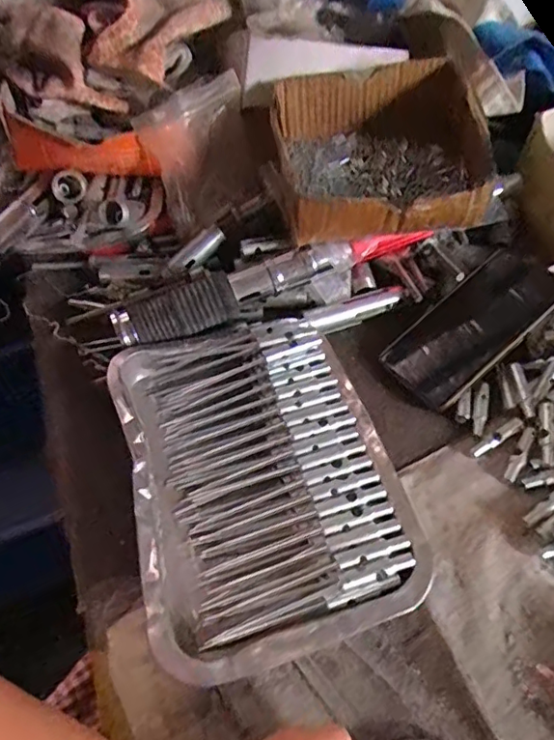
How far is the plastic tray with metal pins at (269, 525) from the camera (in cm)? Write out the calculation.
Opposite edges: (231, 328), (301, 657)
Physical size ≈ 24.9 cm
Size in pixels = sqrt((301 - 231)^2 + (657 - 328)^2) = 336 px
Focal length ≈ 550 px
Depth = focal length * physical size / size in pixels = 550 * 24.9 / 336 = 40.8 cm
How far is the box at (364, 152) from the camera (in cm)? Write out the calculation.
Opposite edges: (264, 168), (494, 168)
Physical size ≈ 20.5 cm
Size in pixels = 494 - 264 = 230 px
Depth = focal length * physical size / size in pixels = 550 * 20.5 / 230 = 49.0 cm
